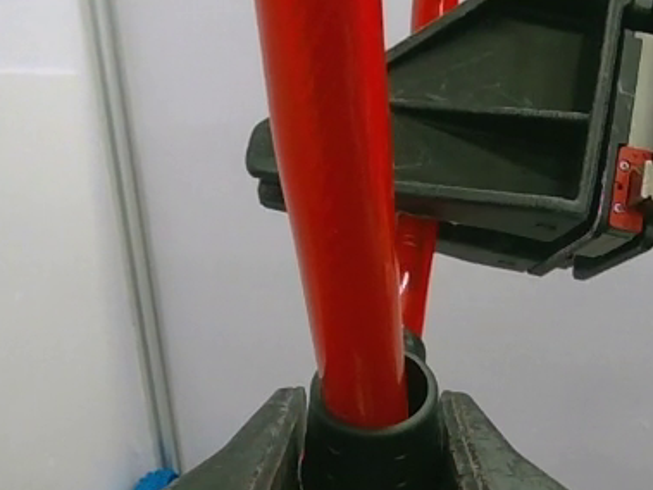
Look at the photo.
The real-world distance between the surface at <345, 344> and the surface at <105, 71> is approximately 948 millimeters.
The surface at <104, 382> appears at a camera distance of 989 millimeters.
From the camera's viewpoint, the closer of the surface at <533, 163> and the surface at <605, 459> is the surface at <533, 163>.
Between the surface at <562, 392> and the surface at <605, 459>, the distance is 95 millimeters.
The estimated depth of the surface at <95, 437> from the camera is 974 millimeters.
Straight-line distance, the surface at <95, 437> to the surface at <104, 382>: 72 millimeters.
